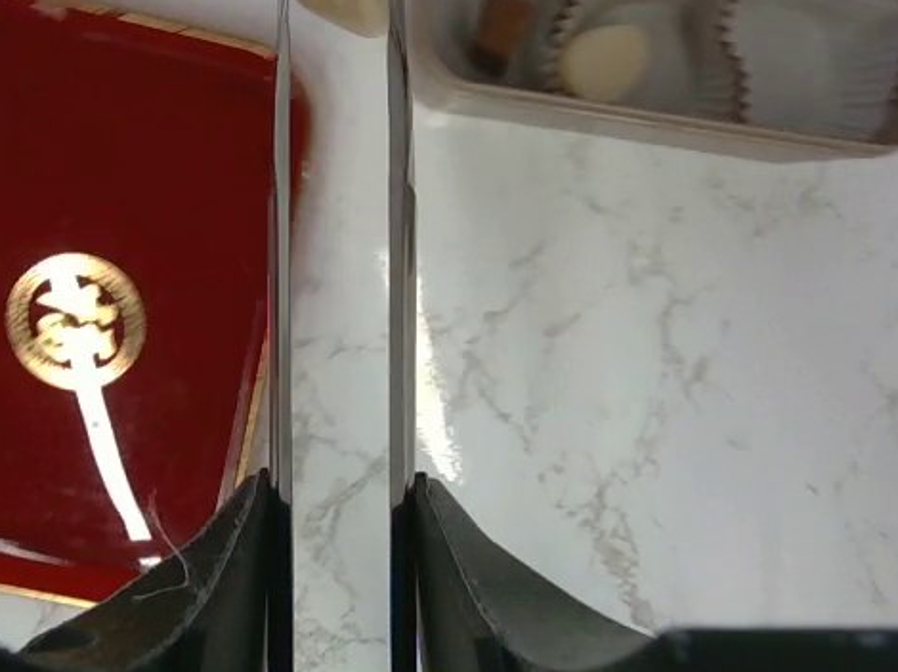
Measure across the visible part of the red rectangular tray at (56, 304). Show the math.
Real span ~ 23.8 cm
Opposite edges: (36, 589), (73, 1)
Span in the image = sqrt((73 - 36)**2 + (589 - 1)**2) = 589 px
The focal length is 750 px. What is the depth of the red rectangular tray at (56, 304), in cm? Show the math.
Depth = focal length * real span / span in the image = 750 * 23.8 / 589 = 30.3 cm
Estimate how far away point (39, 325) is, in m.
0.310
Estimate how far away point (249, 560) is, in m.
0.103
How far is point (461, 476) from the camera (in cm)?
33.7
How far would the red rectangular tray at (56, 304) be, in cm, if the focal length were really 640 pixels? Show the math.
Depth = focal length * real span / span in the image = 640 * 23.8 / 589 = 25.9 cm
